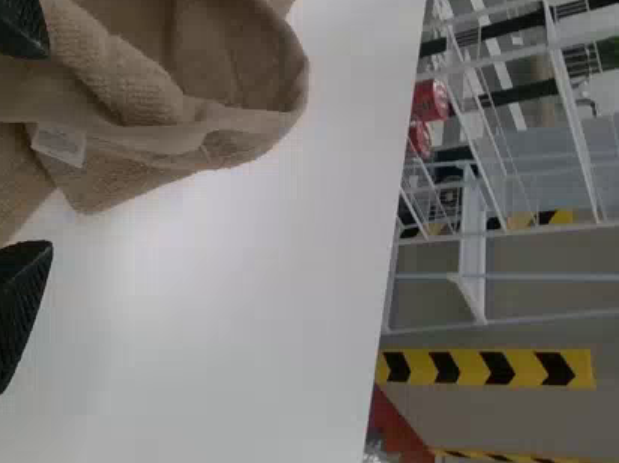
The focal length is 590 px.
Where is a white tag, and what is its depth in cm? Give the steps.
Position in the image: (60, 143)
Edge pixels: (36, 132), (84, 152)
Size in pixels = sqrt((84 - 36)^2 + (152 - 132)^2) = 52 px
Real size ≈ 2.3 cm
Distance = focal length * real size / size in pixels = 590 * 2.3 / 52 = 26.1 cm
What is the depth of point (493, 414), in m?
2.280
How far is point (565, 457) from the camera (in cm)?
238.4
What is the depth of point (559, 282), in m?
2.167
